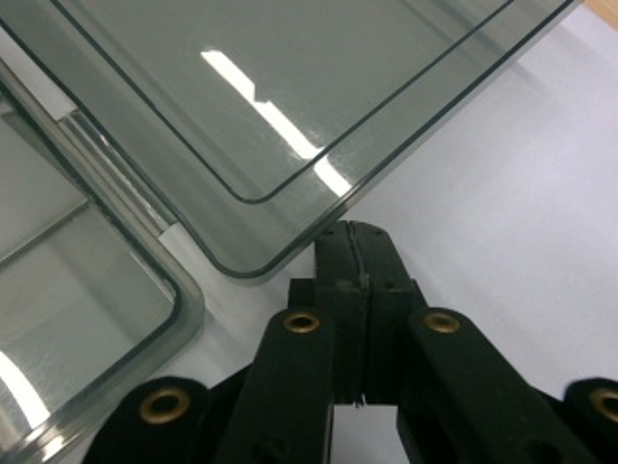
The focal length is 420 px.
Identify whichever of the spot at pixel 456,140 and the spot at pixel 89,360 lies farther from the camera. Answer: It's the spot at pixel 456,140.
What's the depth to the spot at pixel 456,111? Answer: Approximately 13.3 centimeters.
Which is nearest the camera out of the spot at pixel 561,93 and the spot at pixel 562,358? Answer: It looks like the spot at pixel 562,358 is nearer.
How far back from the lens is the spot at pixel 279,273? Answer: Somewhere near 10.1 centimeters.
The spot at pixel 524,213: less than 5 centimeters from camera? Answer: no
How far is it from the spot at pixel 279,273 over to the spot at pixel 561,93? Answer: The distance is about 11.7 centimeters.
